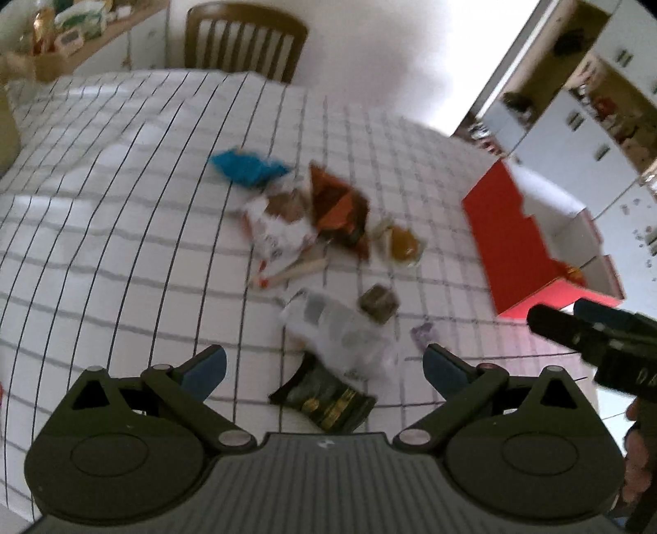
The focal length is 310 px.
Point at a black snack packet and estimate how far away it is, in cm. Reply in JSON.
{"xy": [313, 392], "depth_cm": 22.6}
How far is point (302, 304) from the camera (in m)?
0.249
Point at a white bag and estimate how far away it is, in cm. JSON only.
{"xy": [345, 340], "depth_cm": 26.4}
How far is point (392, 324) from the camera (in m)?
0.305
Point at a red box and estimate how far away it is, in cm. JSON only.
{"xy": [525, 223], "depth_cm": 32.2}
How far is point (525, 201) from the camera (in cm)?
44.3
